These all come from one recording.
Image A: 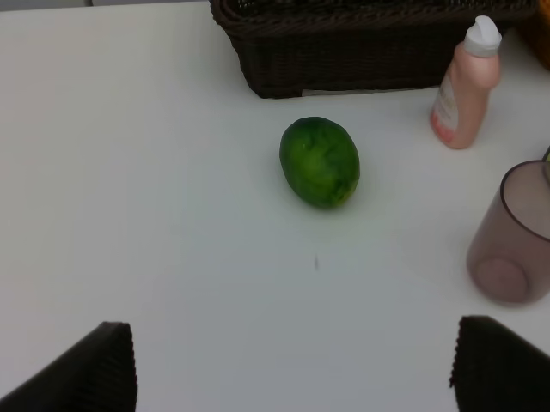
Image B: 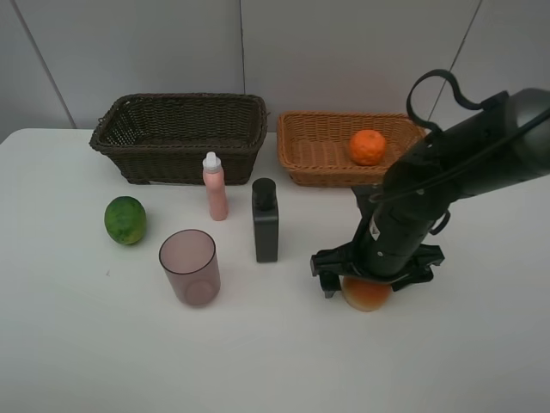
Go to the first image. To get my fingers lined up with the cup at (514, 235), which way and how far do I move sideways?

Right by 14.7 cm.

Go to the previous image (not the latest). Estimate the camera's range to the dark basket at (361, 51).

48.6 cm.

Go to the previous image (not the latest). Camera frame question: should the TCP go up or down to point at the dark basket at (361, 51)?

Up.

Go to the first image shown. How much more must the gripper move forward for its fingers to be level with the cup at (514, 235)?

19.9 cm.

